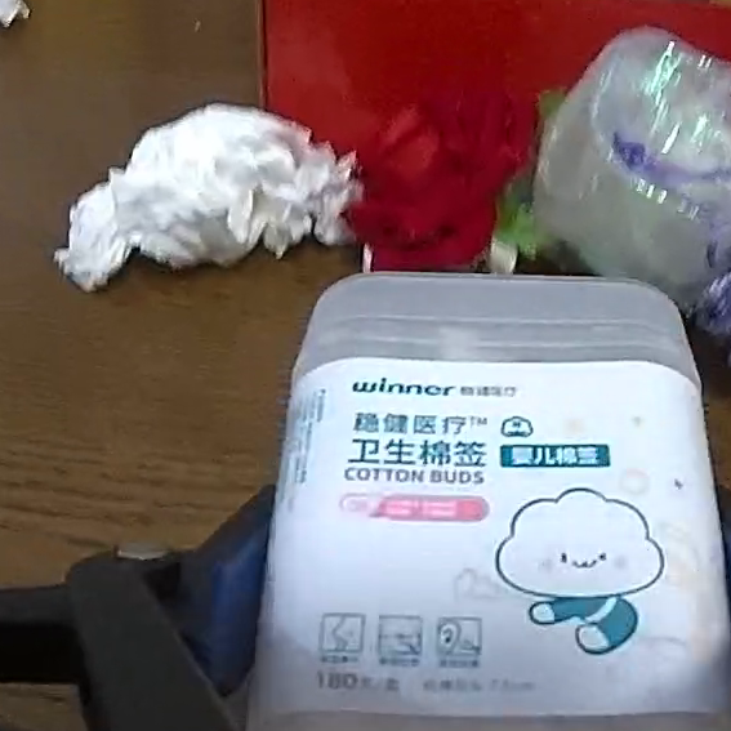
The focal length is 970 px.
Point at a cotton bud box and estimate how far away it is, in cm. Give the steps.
Position in the image: (498, 503)
Edges: (272, 527), (720, 526)
Size in pixels = √((720 - 272)² + (527 - 526)²) = 448 px
Real size ≈ 6.0 cm
Distance = focal length × real size / size in pixels = 970 × 6.0 / 448 = 13.0 cm
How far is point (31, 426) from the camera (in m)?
0.203
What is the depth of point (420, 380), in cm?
13.7
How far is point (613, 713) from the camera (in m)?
0.107
